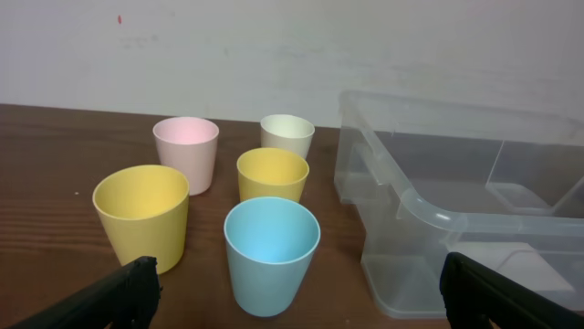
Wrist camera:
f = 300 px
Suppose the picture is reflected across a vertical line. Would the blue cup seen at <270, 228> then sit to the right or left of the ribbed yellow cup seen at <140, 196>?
left
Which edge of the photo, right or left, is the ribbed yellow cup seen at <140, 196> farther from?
right
